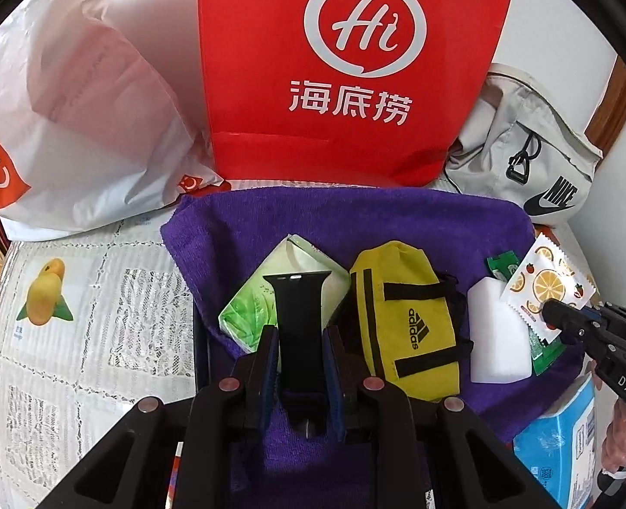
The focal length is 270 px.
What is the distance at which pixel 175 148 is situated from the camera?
189 mm

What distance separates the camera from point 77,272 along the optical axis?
0.518 feet

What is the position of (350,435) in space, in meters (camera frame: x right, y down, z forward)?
(0.011, 0.051, 0.062)

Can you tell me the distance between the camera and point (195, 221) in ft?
0.525

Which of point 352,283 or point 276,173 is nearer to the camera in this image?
point 352,283

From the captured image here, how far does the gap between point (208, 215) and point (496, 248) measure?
0.908 feet

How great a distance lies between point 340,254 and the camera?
20.2 cm

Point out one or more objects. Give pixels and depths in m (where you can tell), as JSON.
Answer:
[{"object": "green tissue pack", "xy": [247, 306], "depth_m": 0.142}, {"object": "lace tablecloth", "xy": [86, 311]}, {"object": "purple towel", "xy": [346, 216], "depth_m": 0.204}, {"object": "orange-print sachet", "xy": [541, 280]}, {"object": "white sponge block", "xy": [498, 342], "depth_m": 0.149}, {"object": "blue tissue pack", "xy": [559, 446]}]

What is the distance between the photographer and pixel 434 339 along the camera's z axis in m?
0.155

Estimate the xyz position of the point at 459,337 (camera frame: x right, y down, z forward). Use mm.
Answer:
(108, 59, 168)

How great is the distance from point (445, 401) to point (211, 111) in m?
0.230

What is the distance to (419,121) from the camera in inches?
7.60

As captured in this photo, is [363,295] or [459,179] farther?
[459,179]

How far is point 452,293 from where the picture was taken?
189 mm

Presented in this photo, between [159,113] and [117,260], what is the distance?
122 millimetres

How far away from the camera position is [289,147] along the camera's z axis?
0.699 ft

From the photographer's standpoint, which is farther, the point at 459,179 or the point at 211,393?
the point at 459,179

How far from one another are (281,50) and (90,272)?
22.3cm
